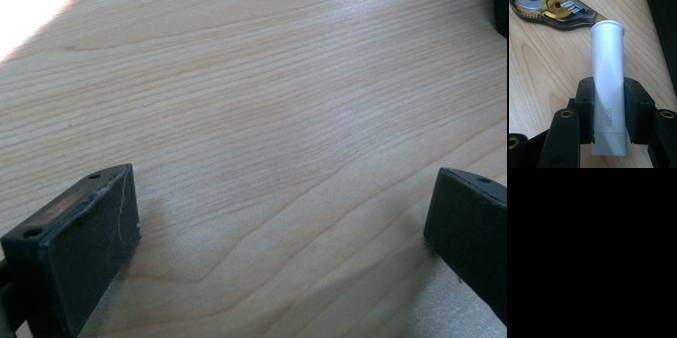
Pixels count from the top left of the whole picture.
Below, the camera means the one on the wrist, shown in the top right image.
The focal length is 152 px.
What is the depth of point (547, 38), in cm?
14.5
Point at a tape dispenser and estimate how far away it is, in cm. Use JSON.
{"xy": [557, 10], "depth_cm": 14.3}
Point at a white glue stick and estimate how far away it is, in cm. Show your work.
Pixel: (607, 78)
Endpoints: (608, 20), (609, 155)
Size in pixels = √((609 − 608)² + (155 − 20)²) = 135 px
Real size ≈ 8.2 cm
Depth = focal length × real size ÷ size in pixels = 152 × 8.2 ÷ 135 = 9.2 cm
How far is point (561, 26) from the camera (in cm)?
14.3
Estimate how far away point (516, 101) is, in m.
0.118
